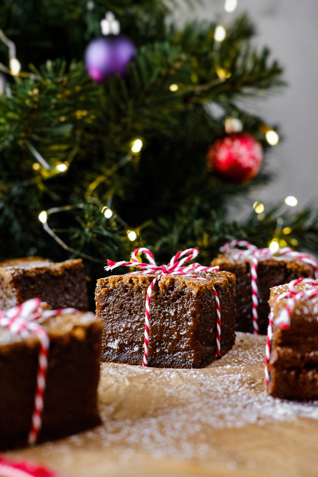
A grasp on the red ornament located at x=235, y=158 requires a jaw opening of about 4.7 cm.
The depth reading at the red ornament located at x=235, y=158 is 59.6 cm.
